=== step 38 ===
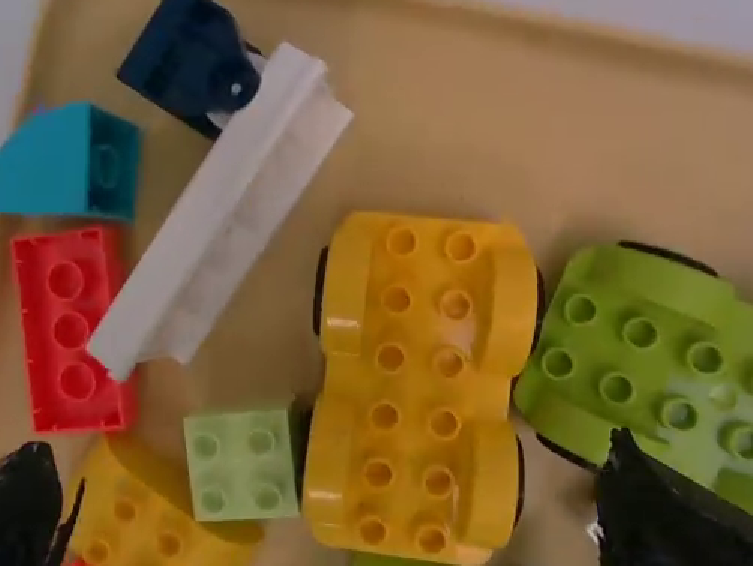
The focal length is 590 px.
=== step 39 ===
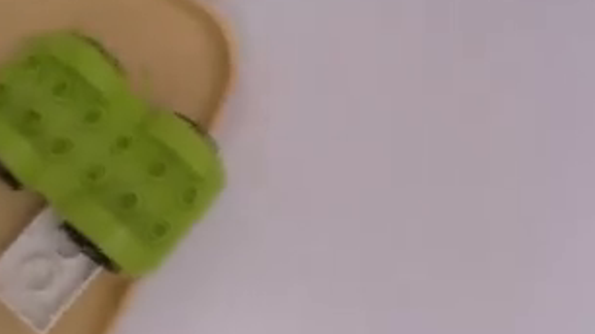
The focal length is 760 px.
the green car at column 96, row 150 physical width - 5 centimeters
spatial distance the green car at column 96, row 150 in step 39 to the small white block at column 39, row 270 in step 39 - 5 centimeters
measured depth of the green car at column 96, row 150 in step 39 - 28 centimeters
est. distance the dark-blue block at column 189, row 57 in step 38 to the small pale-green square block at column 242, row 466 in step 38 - 12 centimeters
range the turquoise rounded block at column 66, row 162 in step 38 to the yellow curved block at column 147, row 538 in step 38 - 11 centimeters
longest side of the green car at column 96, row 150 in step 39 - 10 centimeters
